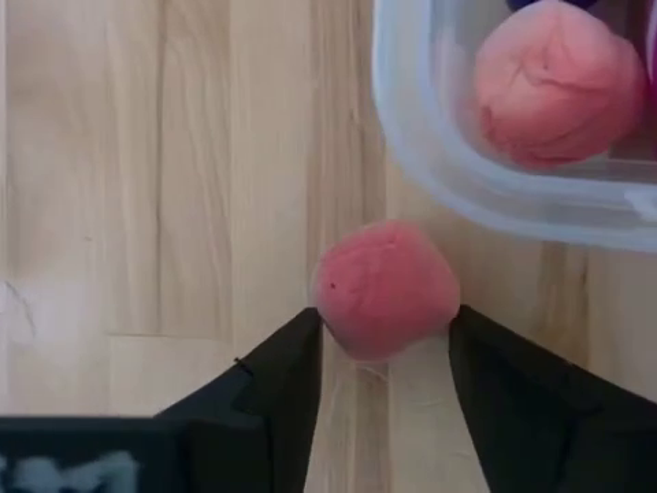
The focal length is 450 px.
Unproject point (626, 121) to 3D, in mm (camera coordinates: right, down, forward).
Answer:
(52, -22, 76)

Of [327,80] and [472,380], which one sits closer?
[472,380]

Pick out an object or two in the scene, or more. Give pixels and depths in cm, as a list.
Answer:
- pink ball (386, 289): 9.3 cm

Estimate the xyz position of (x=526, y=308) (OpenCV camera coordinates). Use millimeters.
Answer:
(47, 15, 105)

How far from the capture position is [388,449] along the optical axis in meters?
0.116

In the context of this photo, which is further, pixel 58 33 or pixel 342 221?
pixel 58 33

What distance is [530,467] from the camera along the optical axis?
0.066 meters

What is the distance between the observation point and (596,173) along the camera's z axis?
0.313ft

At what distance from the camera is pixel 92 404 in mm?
150

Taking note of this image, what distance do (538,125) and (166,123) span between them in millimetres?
109

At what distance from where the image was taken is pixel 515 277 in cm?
10.5

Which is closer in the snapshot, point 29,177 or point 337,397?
point 337,397

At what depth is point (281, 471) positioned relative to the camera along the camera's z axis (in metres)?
0.067

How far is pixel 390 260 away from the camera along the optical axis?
9.4 cm

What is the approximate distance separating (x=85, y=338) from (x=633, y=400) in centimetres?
15.4

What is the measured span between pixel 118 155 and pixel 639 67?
0.466 ft

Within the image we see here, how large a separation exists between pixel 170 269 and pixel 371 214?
0.066 metres

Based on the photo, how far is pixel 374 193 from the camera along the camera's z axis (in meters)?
0.117
